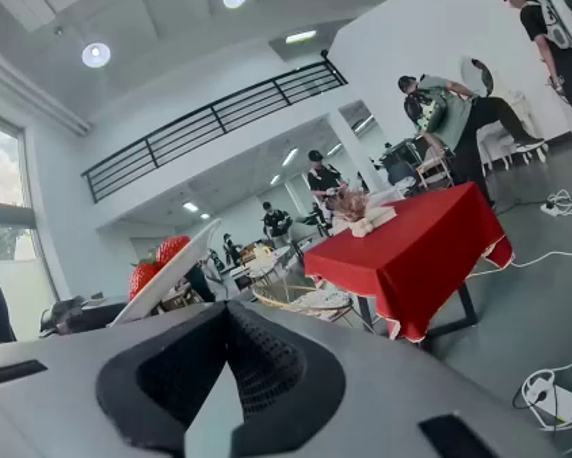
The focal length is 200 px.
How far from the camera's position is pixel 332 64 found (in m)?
4.067

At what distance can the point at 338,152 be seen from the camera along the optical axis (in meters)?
5.480

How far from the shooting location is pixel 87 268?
2.303m

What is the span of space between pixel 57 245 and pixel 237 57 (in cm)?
519.5

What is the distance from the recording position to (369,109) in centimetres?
402.2

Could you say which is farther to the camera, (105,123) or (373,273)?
(105,123)

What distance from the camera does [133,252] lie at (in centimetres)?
385.8

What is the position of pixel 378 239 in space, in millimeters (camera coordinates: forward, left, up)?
(892, -400, -47)

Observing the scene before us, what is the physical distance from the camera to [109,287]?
2.682 metres

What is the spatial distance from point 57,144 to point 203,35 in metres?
3.976

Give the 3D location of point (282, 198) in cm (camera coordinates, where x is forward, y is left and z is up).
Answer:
(618.2, 8.6, 91.4)

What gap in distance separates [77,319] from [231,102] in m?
4.479

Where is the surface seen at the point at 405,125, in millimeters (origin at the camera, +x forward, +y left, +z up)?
(3438, -2308, 1811)

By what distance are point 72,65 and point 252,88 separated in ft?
12.413

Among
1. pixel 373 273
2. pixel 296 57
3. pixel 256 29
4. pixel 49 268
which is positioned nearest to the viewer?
pixel 373 273

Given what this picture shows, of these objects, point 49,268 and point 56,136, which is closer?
point 49,268

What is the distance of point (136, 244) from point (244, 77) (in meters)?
4.707

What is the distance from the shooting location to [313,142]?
16.854ft

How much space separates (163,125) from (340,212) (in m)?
3.980

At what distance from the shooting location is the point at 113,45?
209.4cm

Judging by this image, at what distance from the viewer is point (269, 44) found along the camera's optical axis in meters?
3.892

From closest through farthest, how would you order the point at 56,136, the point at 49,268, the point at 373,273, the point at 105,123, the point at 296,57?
the point at 373,273 → the point at 49,268 → the point at 56,136 → the point at 105,123 → the point at 296,57

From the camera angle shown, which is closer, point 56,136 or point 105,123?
point 56,136
